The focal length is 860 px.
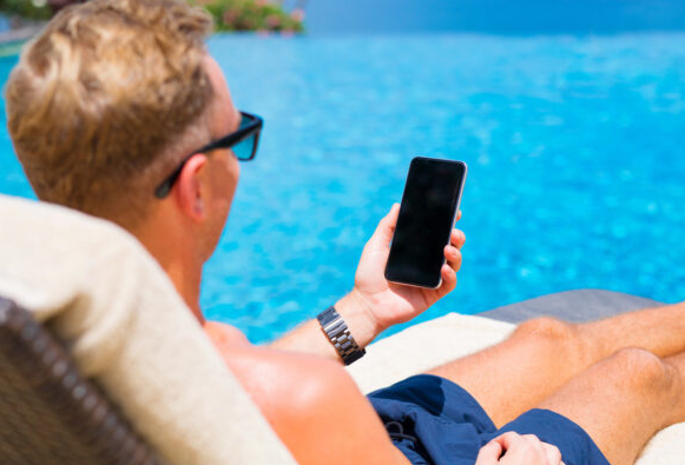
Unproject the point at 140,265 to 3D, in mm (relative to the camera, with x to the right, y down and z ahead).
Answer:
(-235, 39, 1020)

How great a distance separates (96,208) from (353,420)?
476 mm

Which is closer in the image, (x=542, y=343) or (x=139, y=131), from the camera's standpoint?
(x=139, y=131)

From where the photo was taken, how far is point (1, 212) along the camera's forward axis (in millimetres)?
1052

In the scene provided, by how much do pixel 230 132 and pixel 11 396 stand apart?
466 mm

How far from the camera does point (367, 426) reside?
1.29m

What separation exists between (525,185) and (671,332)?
14.1 feet

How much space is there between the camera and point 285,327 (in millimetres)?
4932

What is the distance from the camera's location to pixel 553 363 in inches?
95.4

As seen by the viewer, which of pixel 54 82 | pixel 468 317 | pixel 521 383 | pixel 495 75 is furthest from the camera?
pixel 495 75

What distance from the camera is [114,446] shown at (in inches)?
42.0

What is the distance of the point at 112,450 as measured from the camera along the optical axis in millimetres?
1066

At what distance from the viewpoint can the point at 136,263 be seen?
1.01 metres

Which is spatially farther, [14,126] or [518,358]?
[518,358]

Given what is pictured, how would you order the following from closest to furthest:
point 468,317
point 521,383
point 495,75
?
point 521,383, point 468,317, point 495,75

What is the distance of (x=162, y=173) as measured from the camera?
46.8 inches

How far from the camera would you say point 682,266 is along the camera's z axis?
17.9ft

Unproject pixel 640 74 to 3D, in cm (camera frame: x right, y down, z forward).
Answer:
(354, -188, 1014)

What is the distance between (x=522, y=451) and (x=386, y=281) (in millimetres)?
500

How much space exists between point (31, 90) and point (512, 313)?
8.26 feet

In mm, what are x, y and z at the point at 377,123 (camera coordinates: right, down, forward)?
(357, -1103, 8690)

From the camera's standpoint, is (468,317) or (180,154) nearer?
(180,154)

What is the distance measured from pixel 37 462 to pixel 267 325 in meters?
3.70
